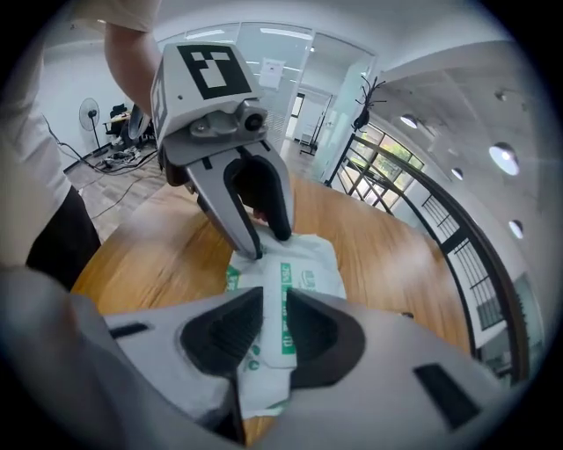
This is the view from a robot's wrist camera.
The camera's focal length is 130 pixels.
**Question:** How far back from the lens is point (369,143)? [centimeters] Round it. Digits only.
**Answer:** 140

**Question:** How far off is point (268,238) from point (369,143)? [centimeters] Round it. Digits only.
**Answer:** 210

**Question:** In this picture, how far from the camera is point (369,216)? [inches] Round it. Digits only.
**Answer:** 13

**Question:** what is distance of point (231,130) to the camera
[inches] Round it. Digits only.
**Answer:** 4

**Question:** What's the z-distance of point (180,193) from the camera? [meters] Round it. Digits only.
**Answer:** 0.22

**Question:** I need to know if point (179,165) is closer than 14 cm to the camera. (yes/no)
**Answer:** Yes.

